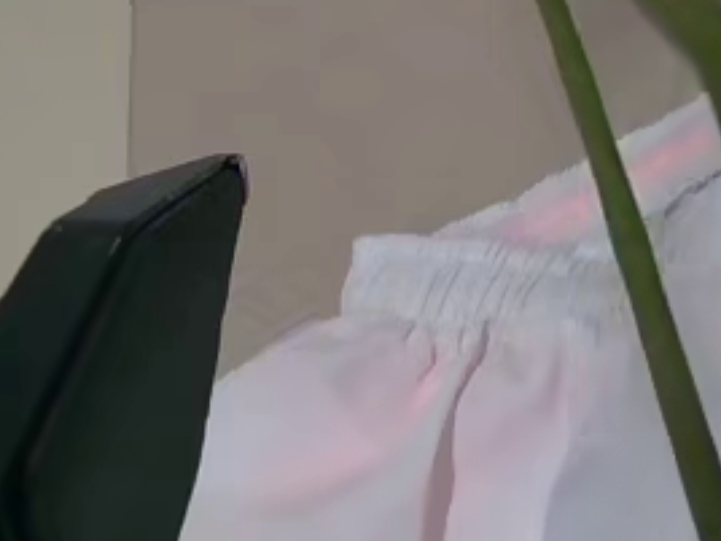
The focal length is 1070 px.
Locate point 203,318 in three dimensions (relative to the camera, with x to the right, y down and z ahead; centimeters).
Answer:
(-1.3, 0.4, 9.5)

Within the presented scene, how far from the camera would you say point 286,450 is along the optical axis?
26.4 cm

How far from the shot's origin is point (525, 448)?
9.15 inches

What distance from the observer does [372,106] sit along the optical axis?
36.0cm

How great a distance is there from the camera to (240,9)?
1.451ft

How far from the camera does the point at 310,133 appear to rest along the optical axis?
1.228 ft

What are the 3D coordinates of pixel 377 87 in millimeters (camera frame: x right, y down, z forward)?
(6, -63, 363)

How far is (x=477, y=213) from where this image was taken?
0.305m

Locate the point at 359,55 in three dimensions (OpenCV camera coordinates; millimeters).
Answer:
(-1, -78, 377)

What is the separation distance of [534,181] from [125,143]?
21.3cm

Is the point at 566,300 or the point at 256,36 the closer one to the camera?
the point at 566,300

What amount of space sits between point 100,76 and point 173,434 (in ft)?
1.415

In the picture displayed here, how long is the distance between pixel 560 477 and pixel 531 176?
10.4 centimetres

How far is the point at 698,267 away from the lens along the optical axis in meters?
0.224

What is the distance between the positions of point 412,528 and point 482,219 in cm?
9.7

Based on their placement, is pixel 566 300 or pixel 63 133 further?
pixel 63 133

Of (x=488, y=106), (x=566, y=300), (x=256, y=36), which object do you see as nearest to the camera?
(x=566, y=300)

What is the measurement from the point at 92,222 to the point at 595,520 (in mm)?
158

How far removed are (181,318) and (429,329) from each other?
179mm

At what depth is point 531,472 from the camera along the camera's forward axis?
0.230 metres

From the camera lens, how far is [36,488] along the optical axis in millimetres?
66

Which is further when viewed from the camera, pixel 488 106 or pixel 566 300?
pixel 488 106

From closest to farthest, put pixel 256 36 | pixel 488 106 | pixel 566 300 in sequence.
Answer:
pixel 566 300 < pixel 488 106 < pixel 256 36
